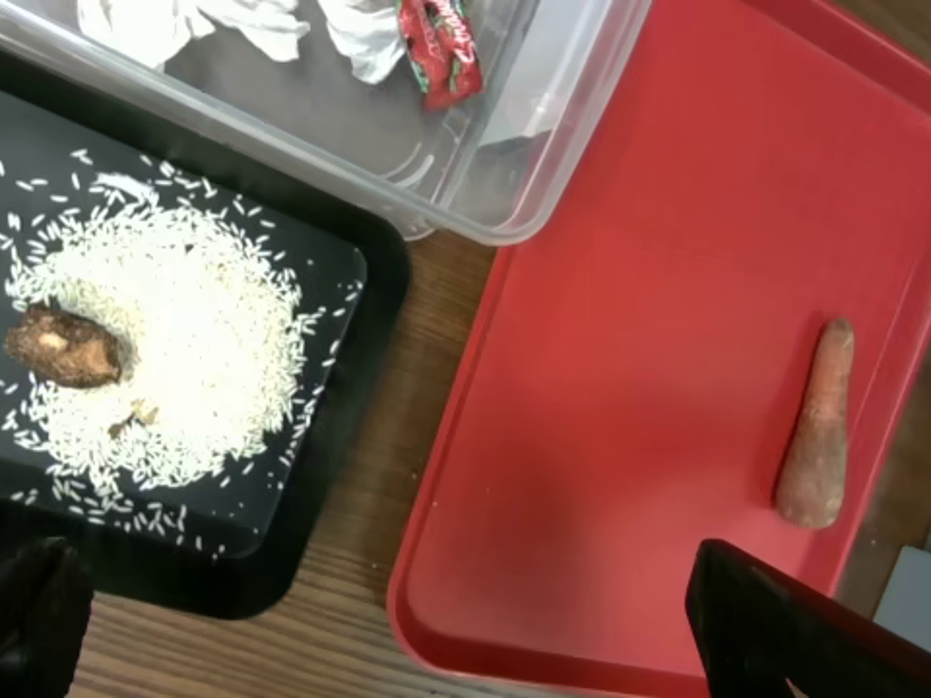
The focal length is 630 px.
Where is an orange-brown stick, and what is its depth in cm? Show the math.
Location: (807, 487)
Edges: (801, 524), (854, 335)
Size in the image = √((854 - 801)² + (524 - 335)²) = 196 px
True size ≈ 11.8 cm
Distance = focal length × true size / size in the image = 630 × 11.8 / 196 = 37.9 cm
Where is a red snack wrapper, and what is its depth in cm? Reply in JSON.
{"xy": [433, 64], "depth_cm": 26.1}
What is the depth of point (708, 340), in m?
0.365
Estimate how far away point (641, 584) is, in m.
0.377
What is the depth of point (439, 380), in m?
0.326
